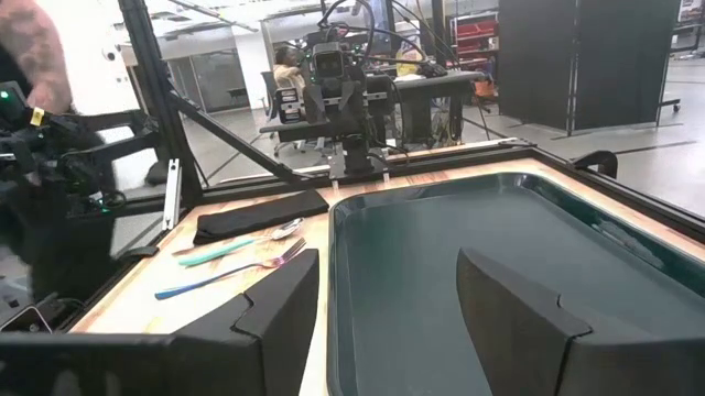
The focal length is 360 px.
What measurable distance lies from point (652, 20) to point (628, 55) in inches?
10.70

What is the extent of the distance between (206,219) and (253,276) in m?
0.238

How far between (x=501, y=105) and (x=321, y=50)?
3.990m

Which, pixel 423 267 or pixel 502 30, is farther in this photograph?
pixel 502 30

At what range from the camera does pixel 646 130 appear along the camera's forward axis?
303.0cm

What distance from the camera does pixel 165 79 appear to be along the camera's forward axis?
2.265 ft

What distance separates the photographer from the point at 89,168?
2.448ft

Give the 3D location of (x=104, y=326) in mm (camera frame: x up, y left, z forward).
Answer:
(-144, 287, 409)

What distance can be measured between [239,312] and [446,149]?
0.831 m

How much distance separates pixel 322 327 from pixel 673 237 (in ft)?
1.374

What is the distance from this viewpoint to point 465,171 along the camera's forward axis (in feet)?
2.410

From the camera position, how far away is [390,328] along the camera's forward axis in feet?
1.123

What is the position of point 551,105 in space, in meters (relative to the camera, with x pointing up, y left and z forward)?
(0.885, -1.820, 3.296)

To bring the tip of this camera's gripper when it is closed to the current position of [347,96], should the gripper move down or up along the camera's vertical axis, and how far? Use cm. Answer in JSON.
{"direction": "up", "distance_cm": 17.5}

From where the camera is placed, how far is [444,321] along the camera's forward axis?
1.117ft

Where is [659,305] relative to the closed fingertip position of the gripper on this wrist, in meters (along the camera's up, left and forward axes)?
(-0.076, -0.265, 0.213)

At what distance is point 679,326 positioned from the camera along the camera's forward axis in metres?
0.298

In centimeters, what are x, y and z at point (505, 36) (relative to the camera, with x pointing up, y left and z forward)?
(172.1, -158.3, 374.3)

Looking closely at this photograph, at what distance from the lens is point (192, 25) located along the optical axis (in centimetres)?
372.2

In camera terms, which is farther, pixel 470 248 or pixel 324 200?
pixel 324 200

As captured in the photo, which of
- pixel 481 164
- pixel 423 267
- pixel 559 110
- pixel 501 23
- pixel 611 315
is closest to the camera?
pixel 611 315

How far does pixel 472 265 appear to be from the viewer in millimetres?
94

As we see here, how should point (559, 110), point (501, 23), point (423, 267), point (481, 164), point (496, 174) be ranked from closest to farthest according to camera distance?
1. point (423, 267)
2. point (496, 174)
3. point (481, 164)
4. point (559, 110)
5. point (501, 23)

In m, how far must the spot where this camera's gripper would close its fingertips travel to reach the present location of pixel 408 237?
0.399

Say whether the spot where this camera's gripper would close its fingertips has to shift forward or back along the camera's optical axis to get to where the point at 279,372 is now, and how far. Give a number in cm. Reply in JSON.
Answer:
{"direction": "back", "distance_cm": 4.0}

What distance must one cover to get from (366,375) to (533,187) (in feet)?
1.466

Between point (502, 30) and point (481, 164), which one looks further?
point (502, 30)
